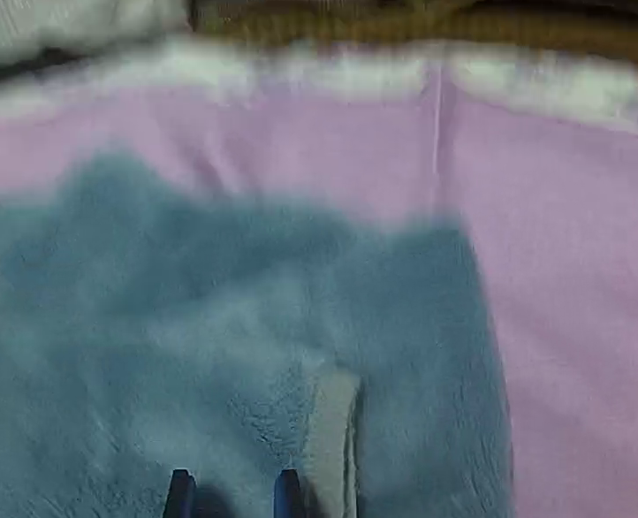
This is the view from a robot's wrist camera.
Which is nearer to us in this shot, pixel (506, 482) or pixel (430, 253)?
Pixel (506, 482).

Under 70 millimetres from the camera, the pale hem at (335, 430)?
No.

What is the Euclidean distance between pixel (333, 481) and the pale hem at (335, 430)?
Roughly 13 millimetres.

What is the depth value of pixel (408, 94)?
Roughly 258 millimetres.

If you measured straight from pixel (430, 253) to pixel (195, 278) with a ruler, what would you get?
Roughly 77 millimetres.

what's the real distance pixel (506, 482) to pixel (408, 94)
Roughly 193 millimetres.

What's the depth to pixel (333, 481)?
Roughly 114 millimetres.

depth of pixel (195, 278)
Roughly 179 millimetres.

